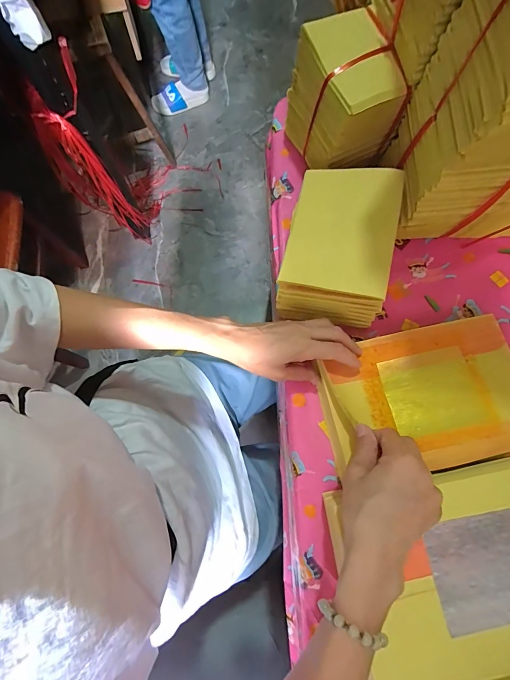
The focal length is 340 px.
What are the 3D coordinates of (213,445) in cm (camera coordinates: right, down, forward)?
(-6.5, 16.6, 53.3)

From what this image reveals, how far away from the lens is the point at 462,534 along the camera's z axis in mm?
327

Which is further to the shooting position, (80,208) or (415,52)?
(80,208)

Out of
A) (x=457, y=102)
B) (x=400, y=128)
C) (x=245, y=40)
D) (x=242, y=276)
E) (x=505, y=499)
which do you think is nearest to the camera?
(x=457, y=102)

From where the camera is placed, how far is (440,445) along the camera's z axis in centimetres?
38.3

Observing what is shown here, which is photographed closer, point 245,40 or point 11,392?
point 11,392

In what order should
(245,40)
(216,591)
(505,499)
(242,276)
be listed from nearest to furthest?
(505,499) → (216,591) → (242,276) → (245,40)

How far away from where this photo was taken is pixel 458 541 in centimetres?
32.5

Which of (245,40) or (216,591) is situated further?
(245,40)

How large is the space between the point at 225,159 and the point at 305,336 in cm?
125.5

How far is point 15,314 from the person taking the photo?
30.5cm

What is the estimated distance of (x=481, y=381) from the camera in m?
0.406

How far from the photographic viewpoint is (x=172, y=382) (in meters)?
0.554

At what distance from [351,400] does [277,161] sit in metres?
0.372

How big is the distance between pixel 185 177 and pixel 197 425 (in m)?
1.149

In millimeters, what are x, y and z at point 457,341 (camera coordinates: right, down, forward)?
(249, 2, 416)

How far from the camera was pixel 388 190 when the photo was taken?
1.255 ft

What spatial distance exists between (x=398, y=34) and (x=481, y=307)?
0.336 m

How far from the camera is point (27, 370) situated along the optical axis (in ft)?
1.066

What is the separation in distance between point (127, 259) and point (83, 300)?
1.036 metres

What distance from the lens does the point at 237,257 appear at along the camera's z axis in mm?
1280

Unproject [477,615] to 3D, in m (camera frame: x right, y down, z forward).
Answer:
(0.204, 0.252, 0.309)

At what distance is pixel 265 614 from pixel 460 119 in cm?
109.6
